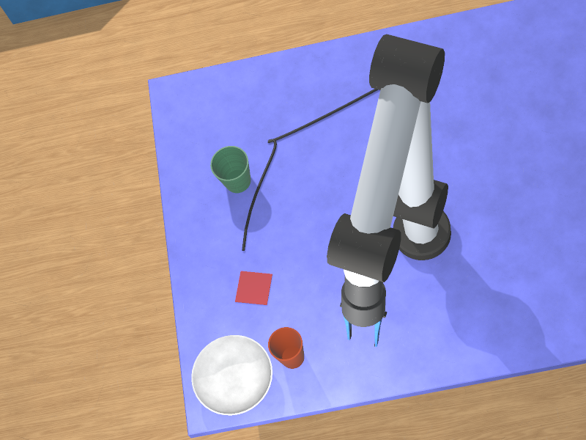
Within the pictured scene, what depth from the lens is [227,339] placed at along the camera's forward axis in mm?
2531

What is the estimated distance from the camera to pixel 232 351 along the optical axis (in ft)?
8.343

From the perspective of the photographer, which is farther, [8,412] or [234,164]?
[8,412]

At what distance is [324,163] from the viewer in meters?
2.696

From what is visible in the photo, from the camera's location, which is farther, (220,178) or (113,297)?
(113,297)

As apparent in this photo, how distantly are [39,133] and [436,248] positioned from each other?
5.240ft

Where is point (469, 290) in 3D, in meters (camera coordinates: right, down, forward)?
(0.369, 0.146, 2.525)

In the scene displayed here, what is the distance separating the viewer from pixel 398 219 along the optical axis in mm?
2576

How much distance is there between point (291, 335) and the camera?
2484mm

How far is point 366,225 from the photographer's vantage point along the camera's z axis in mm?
2038

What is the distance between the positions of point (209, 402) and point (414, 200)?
0.599 metres

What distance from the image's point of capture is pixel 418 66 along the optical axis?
1.977m

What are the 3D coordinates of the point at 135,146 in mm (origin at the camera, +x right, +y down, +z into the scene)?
(-469, -220, 3599)

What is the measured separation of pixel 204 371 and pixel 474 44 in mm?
962

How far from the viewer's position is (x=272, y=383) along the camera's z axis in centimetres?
251.5

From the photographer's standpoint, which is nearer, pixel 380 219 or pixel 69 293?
pixel 380 219

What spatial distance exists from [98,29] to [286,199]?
54.17 inches
